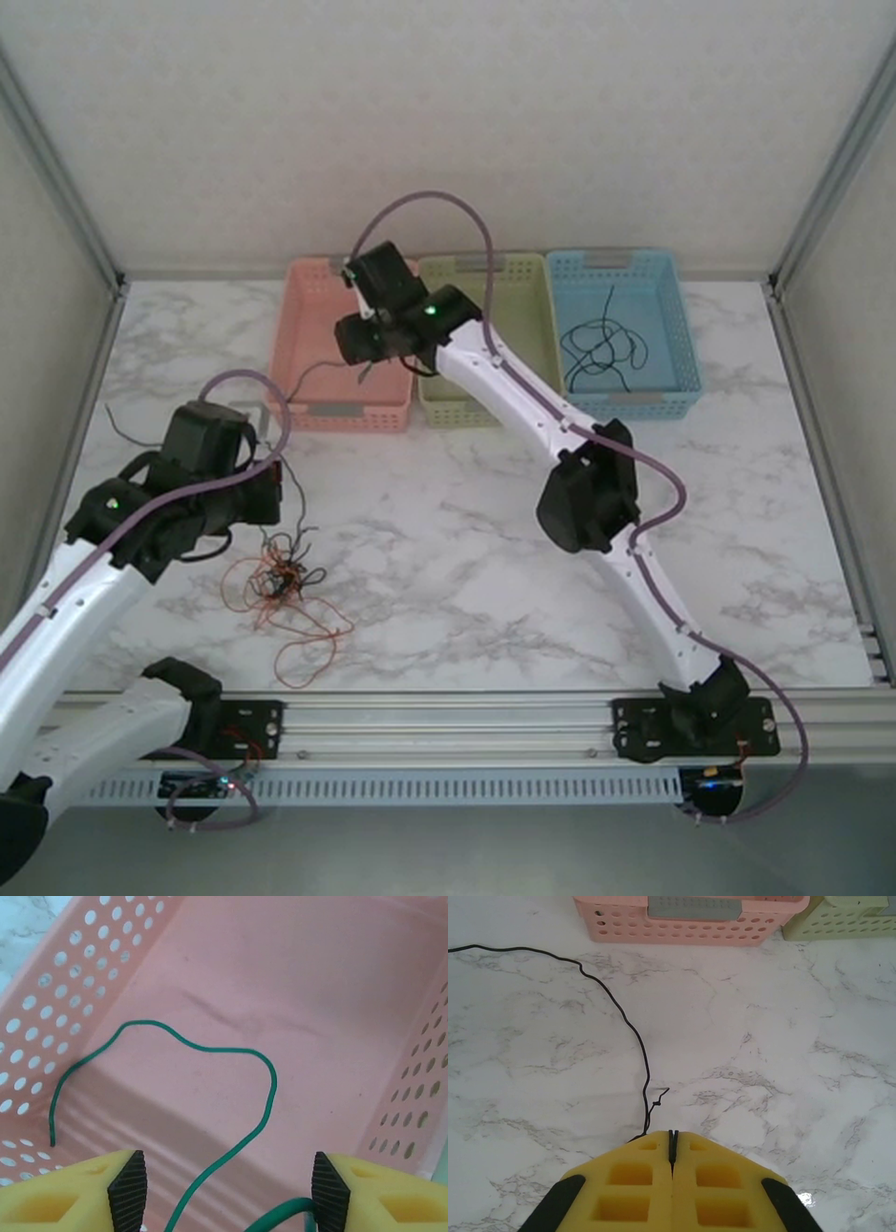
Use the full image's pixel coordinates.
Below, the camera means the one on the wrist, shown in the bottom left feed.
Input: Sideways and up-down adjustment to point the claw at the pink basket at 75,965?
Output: Left 9.1 cm, up 0.7 cm
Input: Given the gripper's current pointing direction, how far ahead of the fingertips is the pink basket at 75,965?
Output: 14.7 cm
